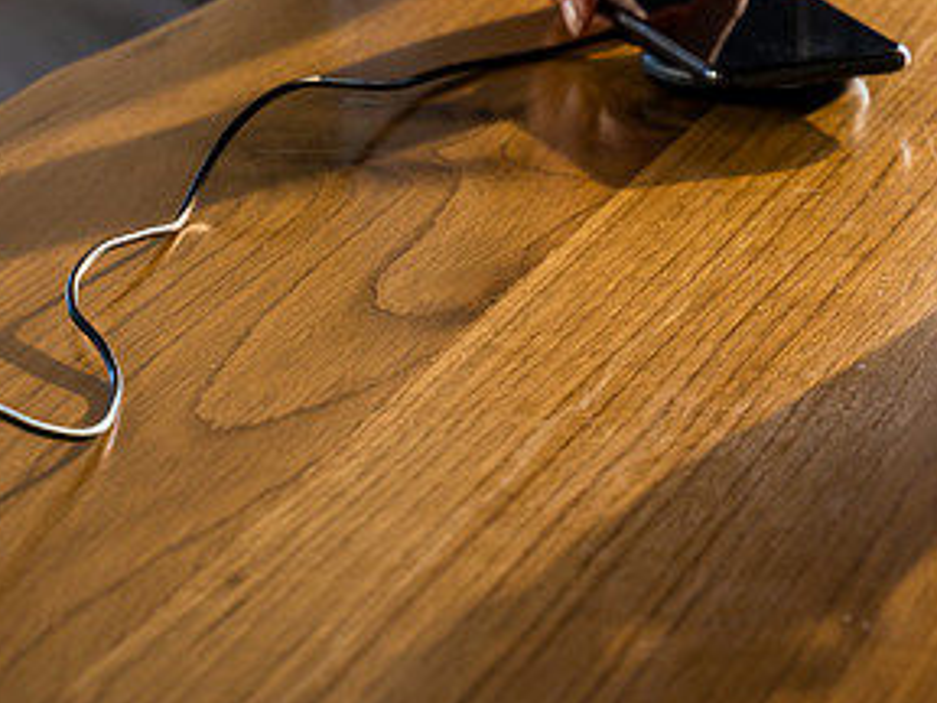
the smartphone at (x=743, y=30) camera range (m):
1.55
